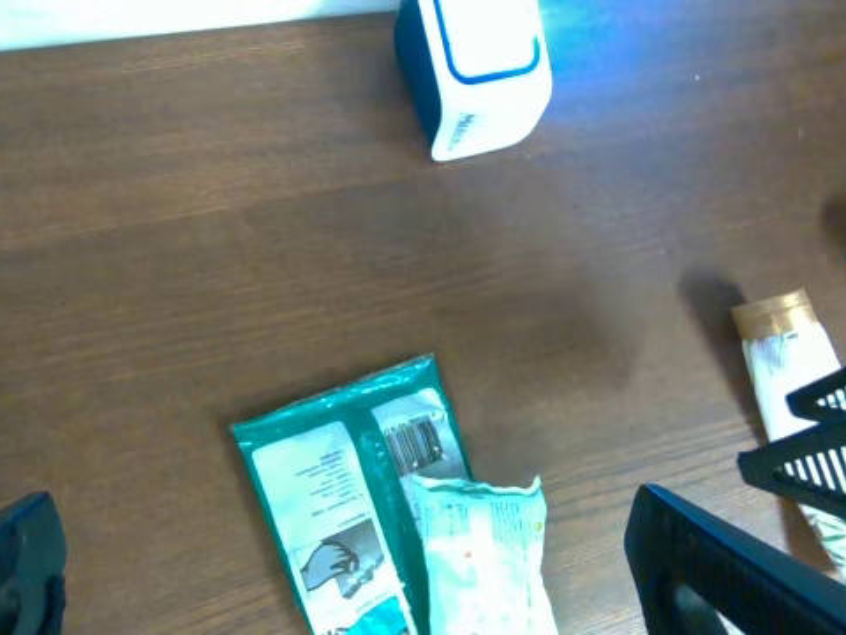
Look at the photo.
Operator: Along the line the hand is pointing, how far ahead of the fingertips does the barcode lie, in cm?
Robot: 22.5 cm.
Operator: Which way to the barcode from the tool tip, left or right?
Robot: Right.
